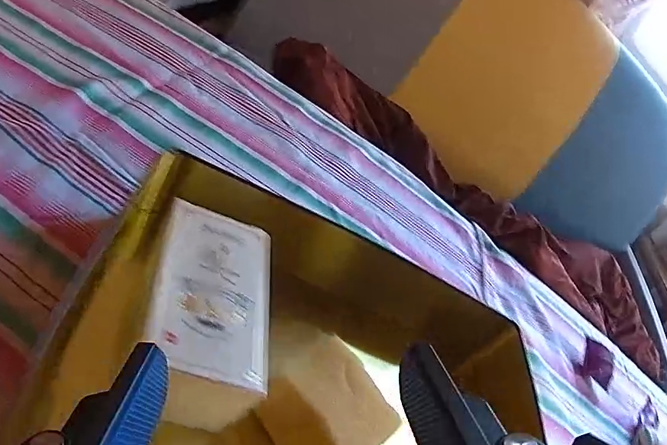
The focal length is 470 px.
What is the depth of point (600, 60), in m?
0.828
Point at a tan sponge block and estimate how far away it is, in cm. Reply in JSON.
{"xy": [324, 417], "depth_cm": 19.9}
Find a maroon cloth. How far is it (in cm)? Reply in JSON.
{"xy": [403, 140], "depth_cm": 58.1}
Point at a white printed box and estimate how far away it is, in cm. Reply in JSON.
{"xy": [215, 295], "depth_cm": 20.0}
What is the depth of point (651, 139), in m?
0.869
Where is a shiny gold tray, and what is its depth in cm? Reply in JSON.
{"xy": [370, 257], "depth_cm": 28.8}
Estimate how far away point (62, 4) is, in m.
0.391
